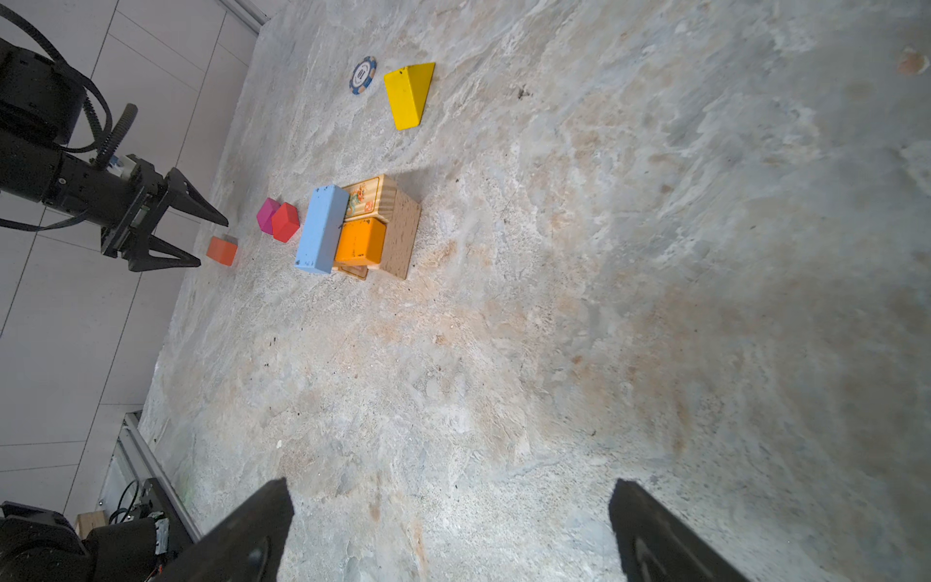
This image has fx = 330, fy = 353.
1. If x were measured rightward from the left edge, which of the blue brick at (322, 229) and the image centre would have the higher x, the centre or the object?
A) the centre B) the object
A)
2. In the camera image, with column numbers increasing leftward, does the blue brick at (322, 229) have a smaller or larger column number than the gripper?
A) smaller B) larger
B)
